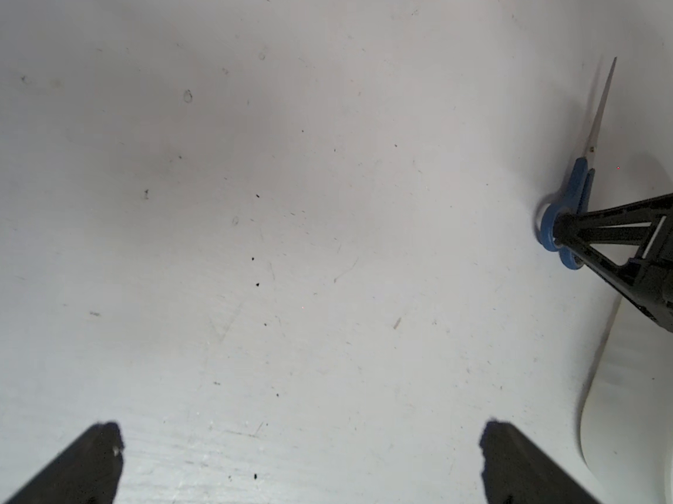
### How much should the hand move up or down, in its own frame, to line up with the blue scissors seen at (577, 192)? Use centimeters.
You'd move 3.6cm down.

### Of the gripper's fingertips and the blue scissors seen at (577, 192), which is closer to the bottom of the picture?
The gripper's fingertips are closer to the bottom edge than the blue scissors seen at (577, 192).

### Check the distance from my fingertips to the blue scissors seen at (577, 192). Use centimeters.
31.0cm in a straight line.

